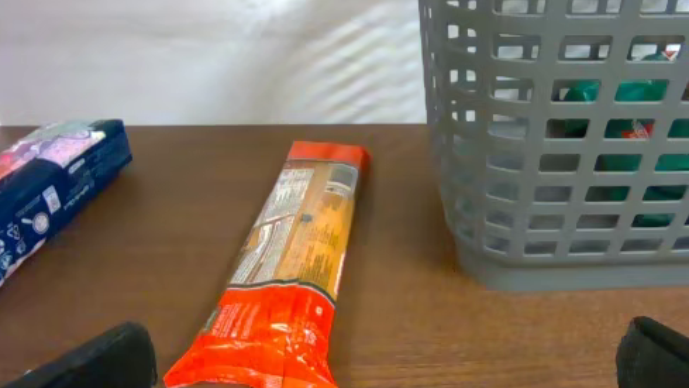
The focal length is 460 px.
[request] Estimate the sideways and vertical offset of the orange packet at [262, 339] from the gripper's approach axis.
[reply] left: 7.7 cm and down: 12.5 cm
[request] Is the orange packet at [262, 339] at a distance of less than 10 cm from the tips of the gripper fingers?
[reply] no
